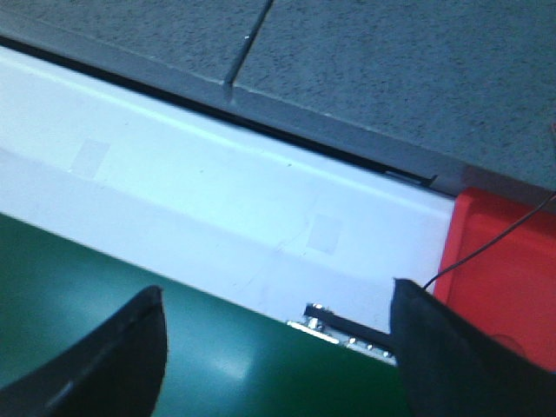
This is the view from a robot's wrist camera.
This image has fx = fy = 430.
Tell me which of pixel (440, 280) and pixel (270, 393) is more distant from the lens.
pixel (440, 280)

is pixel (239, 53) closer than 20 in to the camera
yep

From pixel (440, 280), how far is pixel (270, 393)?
7 in

